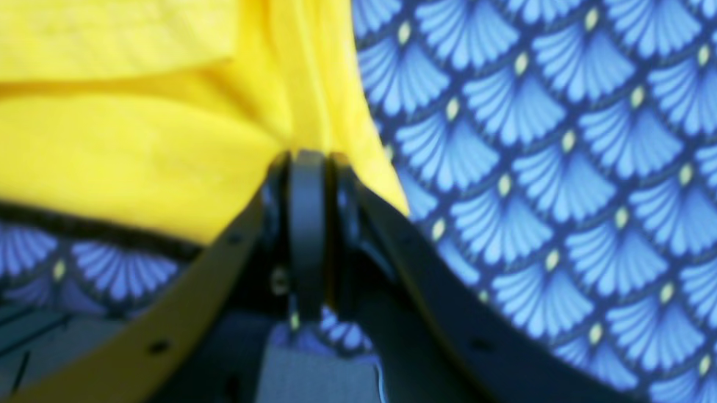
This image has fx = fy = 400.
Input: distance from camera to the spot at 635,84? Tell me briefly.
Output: It's roughly 14.3 centimetres from the lens.
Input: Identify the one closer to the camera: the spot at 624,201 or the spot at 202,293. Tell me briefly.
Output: Pretty sure it's the spot at 202,293.
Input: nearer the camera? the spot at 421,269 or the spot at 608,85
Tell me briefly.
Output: The spot at 421,269 is closer.
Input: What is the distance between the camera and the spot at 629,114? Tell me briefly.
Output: The depth is 14.3 centimetres.
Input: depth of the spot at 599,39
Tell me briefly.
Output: It's about 14.2 centimetres away.
